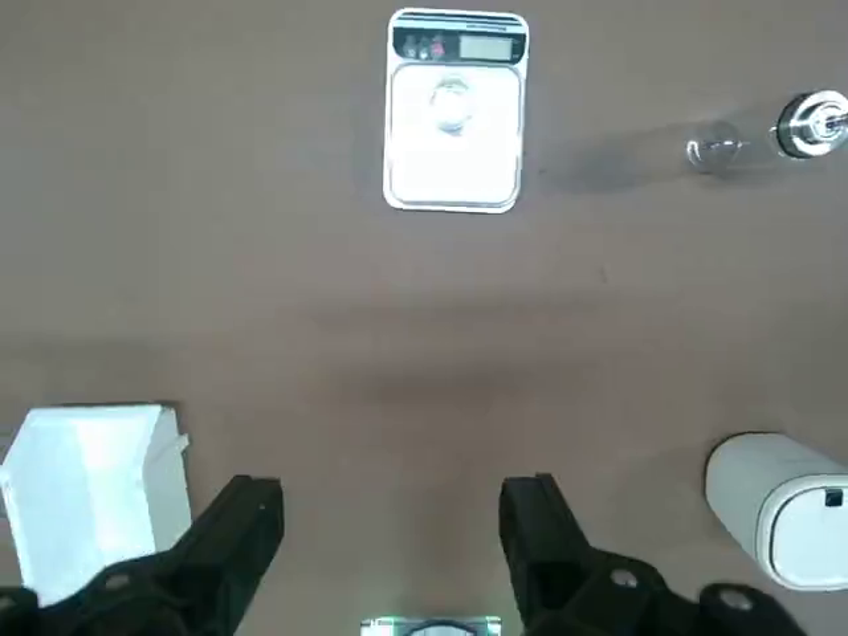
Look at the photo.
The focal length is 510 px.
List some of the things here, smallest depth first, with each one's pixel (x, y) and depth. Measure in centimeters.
1. clear glass bottle: [811, 125], 41.6 cm
2. white cylindrical container: [783, 501], 52.8 cm
3. white digital scale: [455, 92], 53.8 cm
4. white box: [86, 489], 62.2 cm

